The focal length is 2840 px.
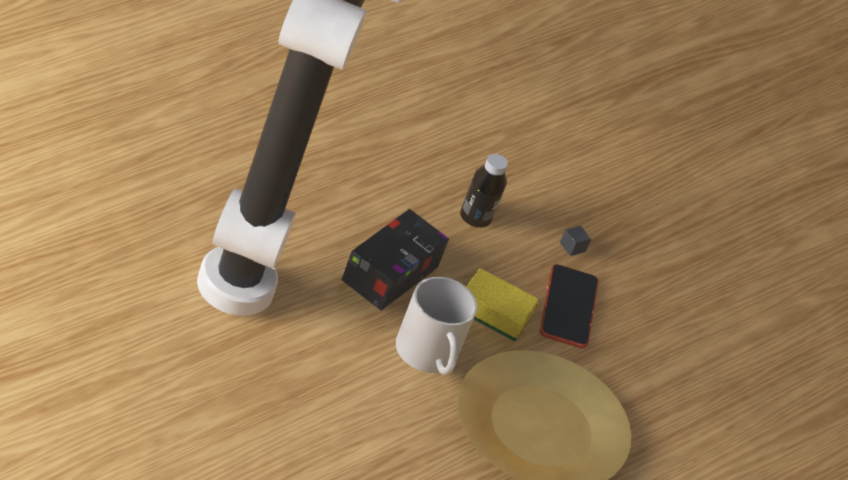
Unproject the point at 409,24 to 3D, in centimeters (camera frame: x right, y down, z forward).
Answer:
(-2.2, -33.3, 439.3)

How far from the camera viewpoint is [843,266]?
4268 millimetres

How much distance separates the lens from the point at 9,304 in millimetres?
3772

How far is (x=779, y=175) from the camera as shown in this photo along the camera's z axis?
437.6 cm

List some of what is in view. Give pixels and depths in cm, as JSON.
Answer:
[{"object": "mug", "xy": [436, 325], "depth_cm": 382.4}, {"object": "sponge", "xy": [501, 304], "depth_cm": 396.3}]

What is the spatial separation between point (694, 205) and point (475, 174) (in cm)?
39.2

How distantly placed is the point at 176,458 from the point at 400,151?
723 millimetres

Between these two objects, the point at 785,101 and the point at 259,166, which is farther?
the point at 785,101

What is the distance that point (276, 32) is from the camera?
429.7cm

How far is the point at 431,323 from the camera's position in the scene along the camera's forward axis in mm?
3824

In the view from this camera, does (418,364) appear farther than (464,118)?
No

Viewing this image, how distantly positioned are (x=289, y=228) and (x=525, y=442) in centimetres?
43.1

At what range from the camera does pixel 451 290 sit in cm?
389.3

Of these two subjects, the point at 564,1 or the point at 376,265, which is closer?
the point at 376,265

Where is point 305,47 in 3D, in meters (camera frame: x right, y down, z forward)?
(-0.150, -0.244, 3.599)

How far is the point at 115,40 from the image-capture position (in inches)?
164.92

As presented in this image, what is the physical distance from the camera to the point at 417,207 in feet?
13.49

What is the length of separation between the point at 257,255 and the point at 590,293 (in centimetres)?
54.0
